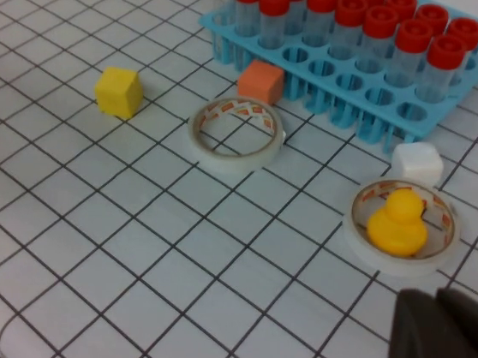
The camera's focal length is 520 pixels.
**Does the red-capped test tube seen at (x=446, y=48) measure over 1.1 cm across? (yes/no)**
Yes

**With respect to the image's vertical axis, is the blue rack seen at (x=357, y=98) displaced down or up from the white block seen at (x=416, y=161)?**
up

**Left or right: which way does the red-capped test tube travel to reach the blue rack seen at (x=357, y=98) in this shot?**
left

